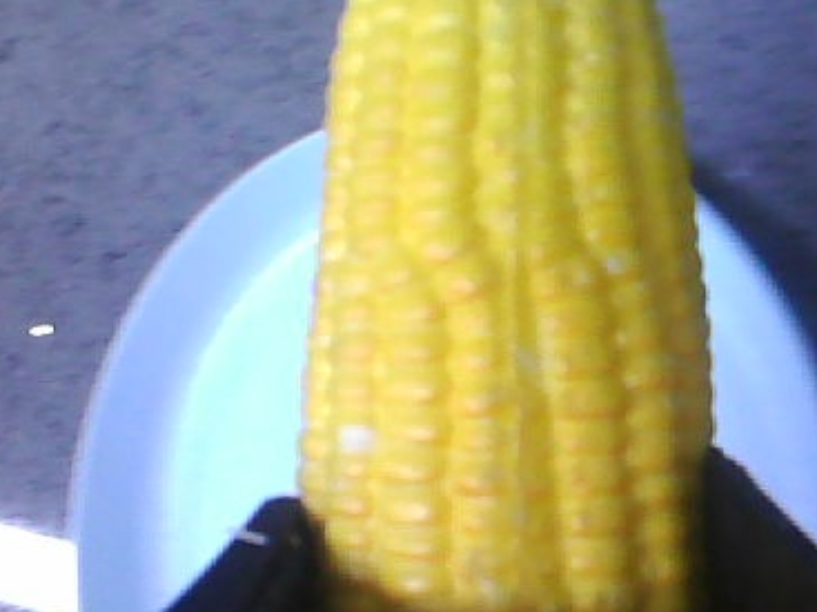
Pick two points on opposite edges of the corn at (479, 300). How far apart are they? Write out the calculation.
True size ≈ 3.7 cm
Endpoints: (317, 303), (702, 298)
Apparent size = √((702 − 317)² + (303 − 298)²) = 385 px
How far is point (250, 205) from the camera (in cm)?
26.8
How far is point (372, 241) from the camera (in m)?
0.101
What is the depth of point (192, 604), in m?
0.084
